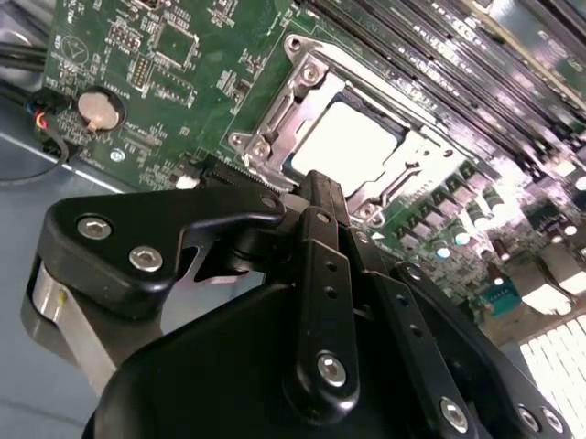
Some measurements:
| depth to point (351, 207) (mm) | 205 |
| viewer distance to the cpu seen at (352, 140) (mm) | 177 |
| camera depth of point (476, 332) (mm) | 99 |
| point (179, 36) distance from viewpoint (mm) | 161 |
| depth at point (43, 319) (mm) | 78 |
